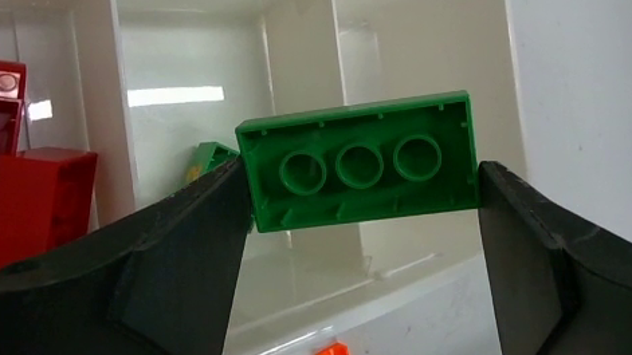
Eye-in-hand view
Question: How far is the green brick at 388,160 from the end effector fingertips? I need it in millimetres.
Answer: 12 millimetres

